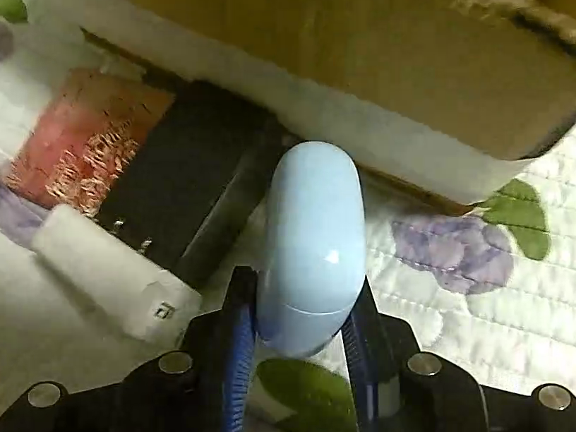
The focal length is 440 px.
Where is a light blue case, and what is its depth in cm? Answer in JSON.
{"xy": [313, 272], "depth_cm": 8.4}
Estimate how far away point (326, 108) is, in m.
0.129
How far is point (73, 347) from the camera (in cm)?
12.9
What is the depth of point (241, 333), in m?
0.090
